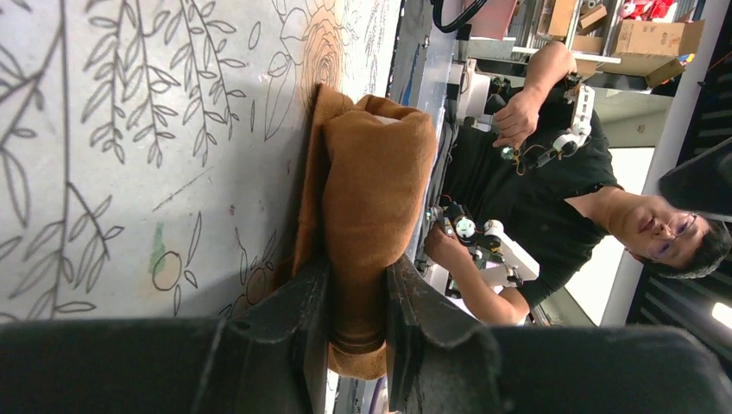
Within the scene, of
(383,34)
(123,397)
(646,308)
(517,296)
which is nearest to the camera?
(123,397)

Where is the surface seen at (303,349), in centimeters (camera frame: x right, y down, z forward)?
(-1.3, 2.8, 7.5)

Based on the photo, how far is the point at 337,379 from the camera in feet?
0.90

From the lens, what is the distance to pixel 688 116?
3.40m

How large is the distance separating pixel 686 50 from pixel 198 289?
14.312ft

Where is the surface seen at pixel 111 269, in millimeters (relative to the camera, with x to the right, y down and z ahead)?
(-43, 10, 62)

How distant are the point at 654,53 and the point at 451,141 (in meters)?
3.34

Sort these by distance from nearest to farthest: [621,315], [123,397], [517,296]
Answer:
[123,397] < [517,296] < [621,315]

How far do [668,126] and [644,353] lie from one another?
447.0 centimetres

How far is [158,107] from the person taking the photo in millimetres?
65

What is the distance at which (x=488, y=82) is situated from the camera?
95.8 centimetres

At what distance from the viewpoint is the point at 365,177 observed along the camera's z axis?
0.370 ft

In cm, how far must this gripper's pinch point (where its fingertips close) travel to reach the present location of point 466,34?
68.4

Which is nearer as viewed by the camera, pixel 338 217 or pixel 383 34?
pixel 338 217

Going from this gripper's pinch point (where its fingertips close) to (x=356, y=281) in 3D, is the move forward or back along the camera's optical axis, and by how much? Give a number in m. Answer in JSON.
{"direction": "back", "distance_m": 0.029}

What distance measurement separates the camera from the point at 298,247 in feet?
0.40

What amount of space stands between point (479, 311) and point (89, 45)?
3.311ft

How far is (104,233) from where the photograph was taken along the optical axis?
0.194 ft

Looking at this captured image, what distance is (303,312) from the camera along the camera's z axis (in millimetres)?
82

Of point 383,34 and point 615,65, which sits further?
point 615,65

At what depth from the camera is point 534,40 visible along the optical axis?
327.7 cm

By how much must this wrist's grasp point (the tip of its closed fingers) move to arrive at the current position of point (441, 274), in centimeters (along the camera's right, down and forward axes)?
(21.1, 16.2, 90.6)

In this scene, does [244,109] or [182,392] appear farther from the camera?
[244,109]

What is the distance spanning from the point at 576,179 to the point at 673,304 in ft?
9.57

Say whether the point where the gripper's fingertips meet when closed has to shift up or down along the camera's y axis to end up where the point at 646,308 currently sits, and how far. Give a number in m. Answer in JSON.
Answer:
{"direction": "down", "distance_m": 0.854}

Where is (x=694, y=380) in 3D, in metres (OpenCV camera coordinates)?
(0.027, 0.014, 0.030)

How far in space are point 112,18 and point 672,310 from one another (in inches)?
157.91
